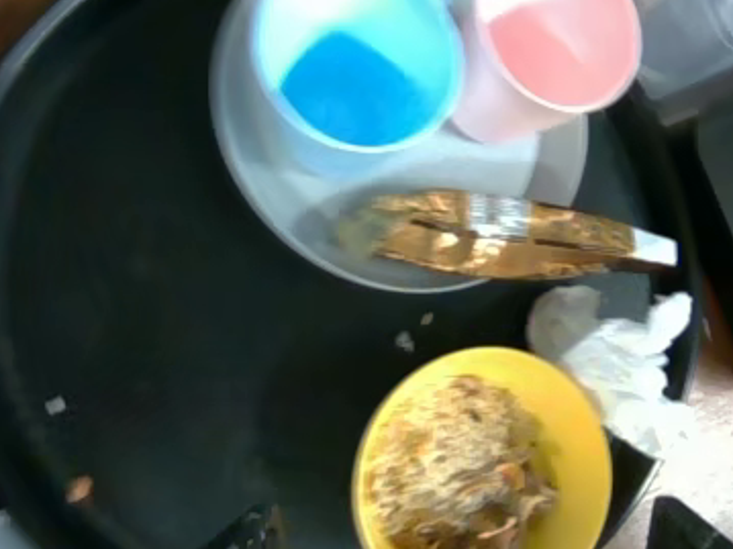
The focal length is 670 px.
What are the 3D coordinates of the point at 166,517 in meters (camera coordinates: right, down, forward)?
(-0.087, 0.108, 0.307)

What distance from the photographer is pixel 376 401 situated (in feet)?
1.08

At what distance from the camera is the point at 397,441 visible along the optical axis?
312 millimetres

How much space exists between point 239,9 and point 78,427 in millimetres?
200

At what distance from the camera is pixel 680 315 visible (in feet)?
1.01

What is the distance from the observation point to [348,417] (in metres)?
0.33

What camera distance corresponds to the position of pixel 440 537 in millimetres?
304

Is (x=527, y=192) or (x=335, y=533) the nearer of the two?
(x=335, y=533)

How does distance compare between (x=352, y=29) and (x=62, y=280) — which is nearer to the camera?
(x=352, y=29)

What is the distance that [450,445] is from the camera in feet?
1.03

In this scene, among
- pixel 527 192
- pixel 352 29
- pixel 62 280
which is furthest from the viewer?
pixel 527 192

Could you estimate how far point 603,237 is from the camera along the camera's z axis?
321mm

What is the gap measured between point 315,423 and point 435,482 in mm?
64

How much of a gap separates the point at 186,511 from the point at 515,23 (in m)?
0.27

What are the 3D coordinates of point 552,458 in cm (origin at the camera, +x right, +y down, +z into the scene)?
(9.4, 9.3, 32.1)

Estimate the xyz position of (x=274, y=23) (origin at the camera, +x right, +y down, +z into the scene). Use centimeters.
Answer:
(-3.3, -9.5, 26.4)

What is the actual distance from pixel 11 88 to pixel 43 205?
1.94 inches

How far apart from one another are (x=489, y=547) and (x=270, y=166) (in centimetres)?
20.5

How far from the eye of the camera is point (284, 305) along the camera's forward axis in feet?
1.08

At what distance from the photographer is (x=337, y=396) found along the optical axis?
327 millimetres

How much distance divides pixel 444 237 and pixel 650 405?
0.13m

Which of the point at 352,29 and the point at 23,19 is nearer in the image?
the point at 352,29

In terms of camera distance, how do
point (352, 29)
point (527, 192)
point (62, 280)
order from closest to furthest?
point (352, 29)
point (62, 280)
point (527, 192)
